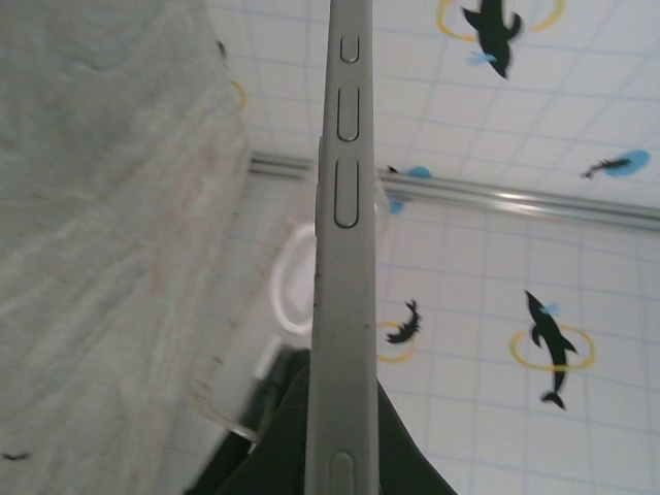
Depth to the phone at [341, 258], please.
roughly 2.7 in

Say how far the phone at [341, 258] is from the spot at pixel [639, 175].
roughly 30.1 in

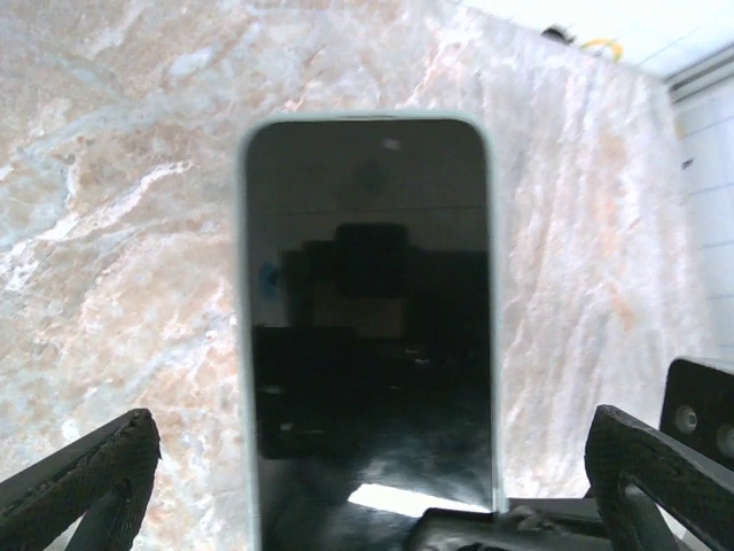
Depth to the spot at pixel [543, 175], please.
roughly 17.4 in

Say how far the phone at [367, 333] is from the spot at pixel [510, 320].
roughly 11.5 in

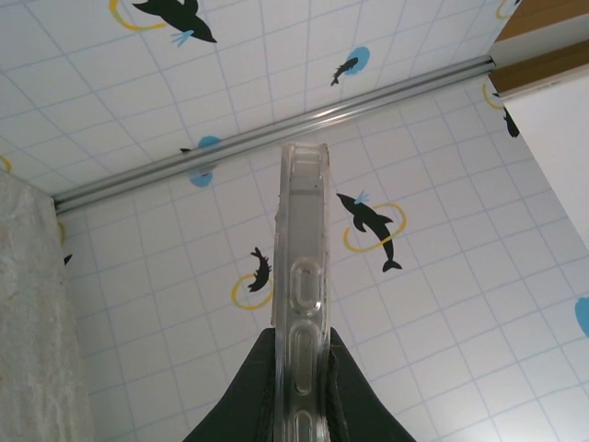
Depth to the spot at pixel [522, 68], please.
roughly 45.7 in

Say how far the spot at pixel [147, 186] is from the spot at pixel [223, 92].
roughly 10.3 in

